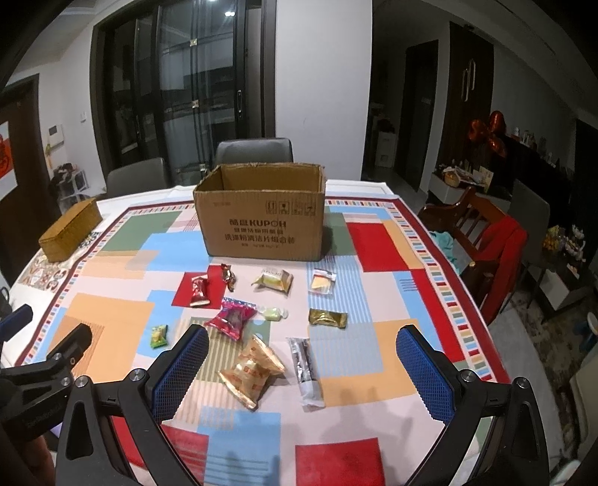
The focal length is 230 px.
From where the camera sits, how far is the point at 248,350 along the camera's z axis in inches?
10.45

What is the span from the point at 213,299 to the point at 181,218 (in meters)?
0.35

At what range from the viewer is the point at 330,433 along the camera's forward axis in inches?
8.36

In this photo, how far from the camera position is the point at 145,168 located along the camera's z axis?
0.82 meters

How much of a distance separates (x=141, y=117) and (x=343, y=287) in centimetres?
199.0

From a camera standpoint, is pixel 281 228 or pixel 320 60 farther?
pixel 320 60

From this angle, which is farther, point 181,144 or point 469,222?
point 469,222

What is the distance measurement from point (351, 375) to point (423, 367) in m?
0.23

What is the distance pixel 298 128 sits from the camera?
131.6 cm

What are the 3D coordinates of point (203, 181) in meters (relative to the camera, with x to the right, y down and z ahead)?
(-0.192, -0.147, 0.404)

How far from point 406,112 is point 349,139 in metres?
2.24

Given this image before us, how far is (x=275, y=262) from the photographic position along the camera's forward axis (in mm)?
449

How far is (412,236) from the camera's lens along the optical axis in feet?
1.75

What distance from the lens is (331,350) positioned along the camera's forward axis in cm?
30.6

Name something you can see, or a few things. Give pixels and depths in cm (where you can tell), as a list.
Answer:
- red cloth (493, 247): 55.5 cm
- gold packet (327, 319): 33.8 cm
- open cardboard box (262, 228): 40.5 cm
- orange biscuit pack (252, 370): 24.3 cm
- woven lidded basket (71, 234)
- green candy (159, 335): 29.3 cm

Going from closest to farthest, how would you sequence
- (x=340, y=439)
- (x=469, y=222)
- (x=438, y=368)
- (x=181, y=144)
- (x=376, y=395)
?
(x=438, y=368), (x=340, y=439), (x=376, y=395), (x=181, y=144), (x=469, y=222)

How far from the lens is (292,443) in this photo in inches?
7.99

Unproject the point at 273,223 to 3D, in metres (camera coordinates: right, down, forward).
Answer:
(-0.051, -0.059, 0.396)
